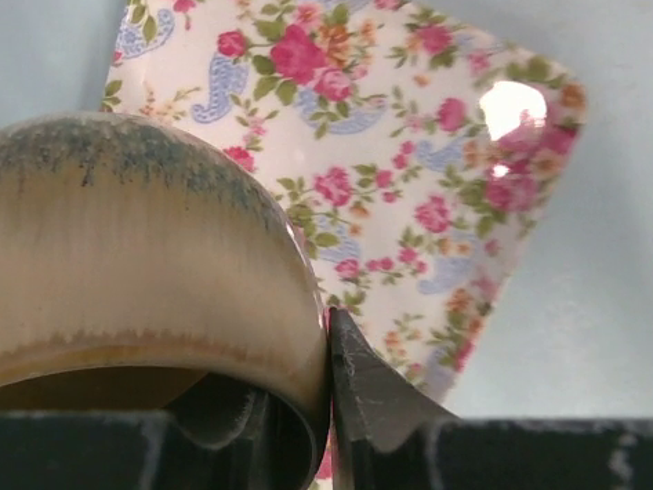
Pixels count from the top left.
(1) Is the spot at x=118, y=279 out past 10 centimetres from the camera?
(A) No
(B) Yes
Solution: A
(2) Which is farther away in this picture, the spot at x=603, y=100 or the beige mug at pixel x=75, y=253?
(A) the spot at x=603, y=100
(B) the beige mug at pixel x=75, y=253
Solution: A
(3) From this vantage point, how far off is the spot at x=111, y=229?
(A) 8.6 centimetres
(B) 17.5 centimetres
Solution: A
(4) what depth is the spot at x=131, y=238 at
(A) 3.3 centimetres
(B) 5.4 centimetres
(C) 2.0 centimetres
(D) 8.7 centimetres
Solution: D
(5) Who is nearer to the camera, the spot at x=155, y=232 or the spot at x=338, y=116?
(A) the spot at x=338, y=116
(B) the spot at x=155, y=232
Solution: B
